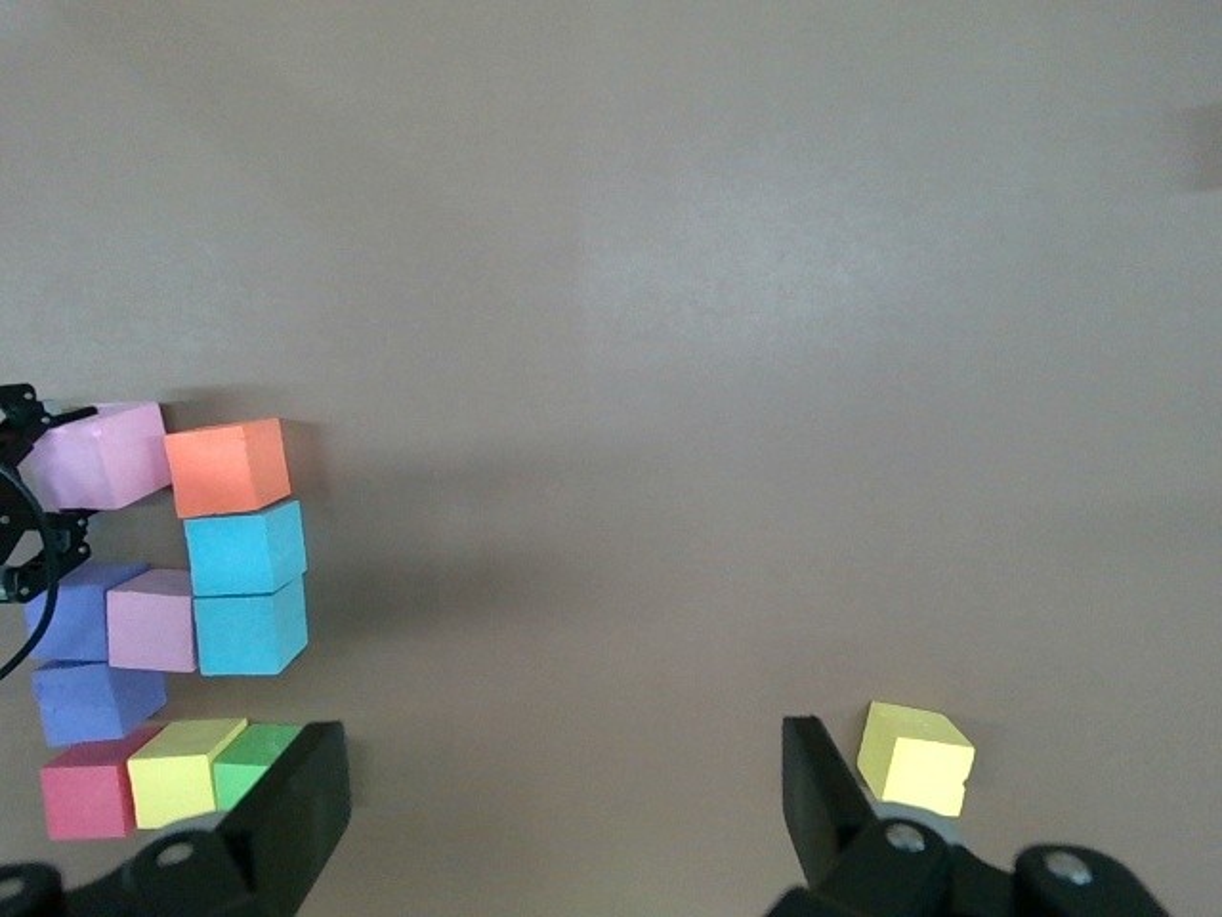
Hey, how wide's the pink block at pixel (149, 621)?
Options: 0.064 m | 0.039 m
0.064 m

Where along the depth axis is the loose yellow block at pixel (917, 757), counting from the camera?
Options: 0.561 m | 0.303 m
0.561 m

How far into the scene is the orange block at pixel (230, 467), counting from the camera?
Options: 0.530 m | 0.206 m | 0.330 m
0.530 m

